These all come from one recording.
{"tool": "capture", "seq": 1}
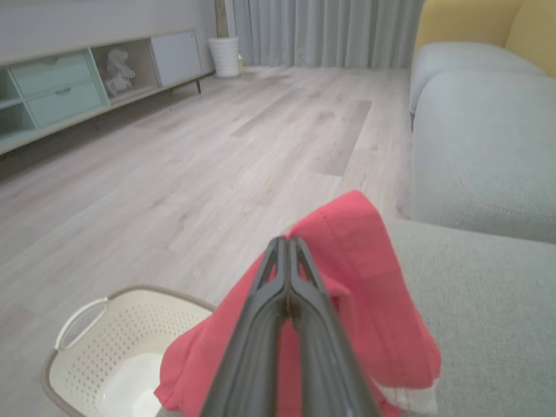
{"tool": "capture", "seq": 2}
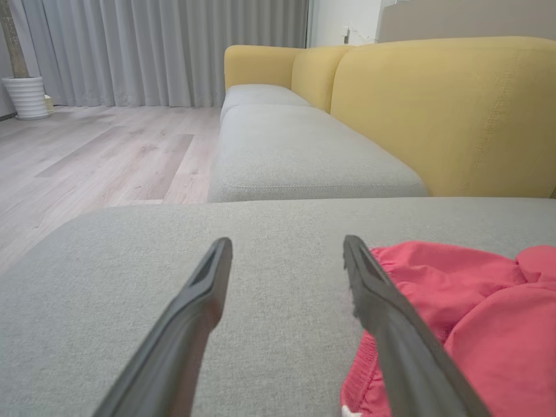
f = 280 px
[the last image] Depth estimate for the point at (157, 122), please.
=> 2.78 m
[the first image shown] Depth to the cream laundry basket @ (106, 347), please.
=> 0.57 m
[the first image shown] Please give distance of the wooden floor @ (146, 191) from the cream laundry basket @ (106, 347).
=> 0.78 m
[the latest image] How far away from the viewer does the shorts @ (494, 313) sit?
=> 0.22 m
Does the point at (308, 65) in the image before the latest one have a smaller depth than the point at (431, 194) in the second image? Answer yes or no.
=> No
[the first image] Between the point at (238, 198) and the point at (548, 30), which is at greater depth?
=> The point at (548, 30)
